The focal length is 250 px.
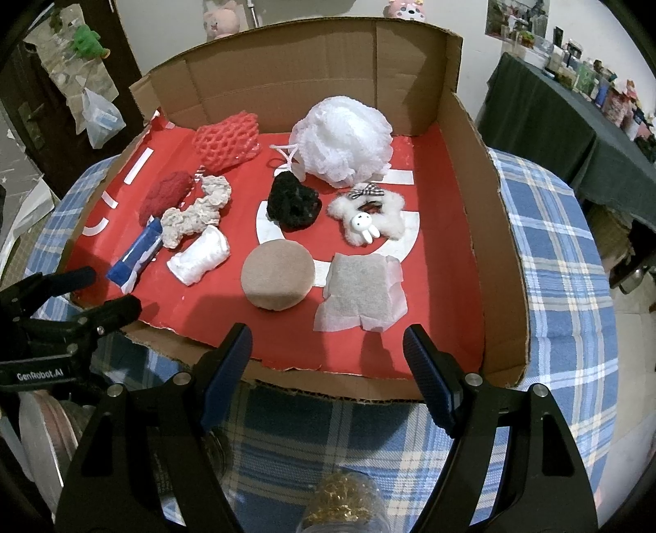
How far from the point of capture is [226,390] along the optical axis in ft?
0.26

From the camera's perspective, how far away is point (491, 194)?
4.73 inches

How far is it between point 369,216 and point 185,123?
290mm

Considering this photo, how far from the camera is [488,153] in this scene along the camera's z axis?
12.3cm

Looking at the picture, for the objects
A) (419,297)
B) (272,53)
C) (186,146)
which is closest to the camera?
(419,297)

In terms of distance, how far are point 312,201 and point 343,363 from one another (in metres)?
0.12

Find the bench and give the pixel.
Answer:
(566, 263)

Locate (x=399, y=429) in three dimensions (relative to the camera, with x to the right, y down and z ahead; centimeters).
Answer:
(4.5, 10.3, 12.5)

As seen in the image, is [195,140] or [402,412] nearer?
[402,412]

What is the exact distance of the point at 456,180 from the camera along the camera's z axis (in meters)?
0.18

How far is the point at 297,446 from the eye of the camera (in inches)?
4.96

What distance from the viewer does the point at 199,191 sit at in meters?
0.24

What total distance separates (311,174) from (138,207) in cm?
20.0

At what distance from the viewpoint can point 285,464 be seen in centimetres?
12.0

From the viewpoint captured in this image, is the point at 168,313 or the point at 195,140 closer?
the point at 168,313

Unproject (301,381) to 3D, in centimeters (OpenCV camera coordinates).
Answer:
(-1.2, 6.2, 12.0)

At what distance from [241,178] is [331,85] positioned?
0.451 ft

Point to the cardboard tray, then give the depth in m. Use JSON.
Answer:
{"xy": [484, 230], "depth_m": 0.131}

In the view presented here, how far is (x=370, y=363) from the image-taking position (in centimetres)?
14.5
